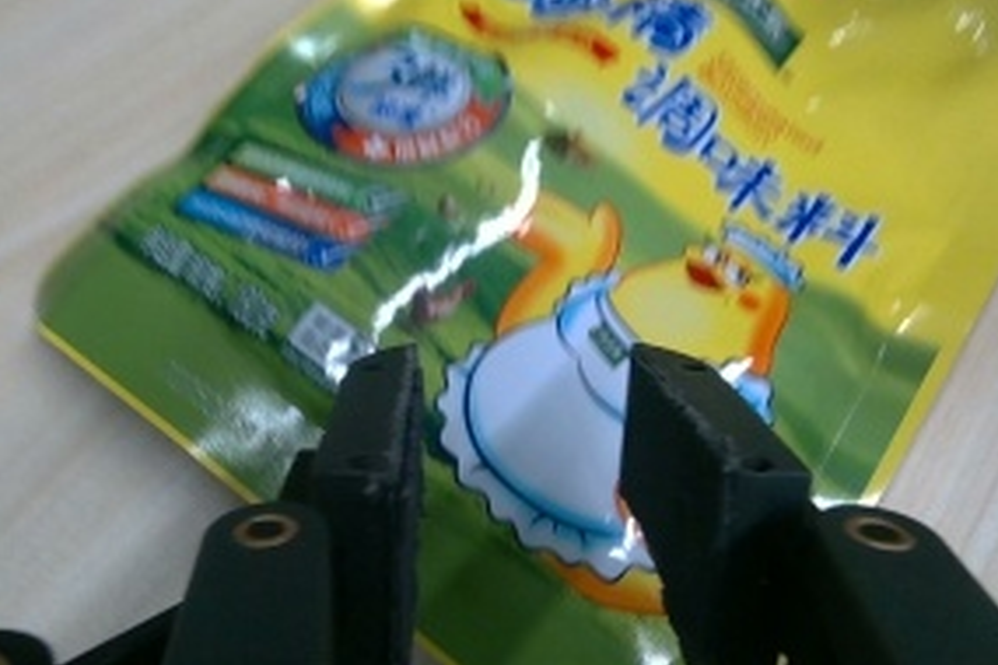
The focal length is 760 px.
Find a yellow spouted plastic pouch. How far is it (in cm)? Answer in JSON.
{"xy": [579, 148], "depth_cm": 14.4}
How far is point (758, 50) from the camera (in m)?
0.170
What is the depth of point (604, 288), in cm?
13.1
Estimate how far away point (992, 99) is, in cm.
16.8
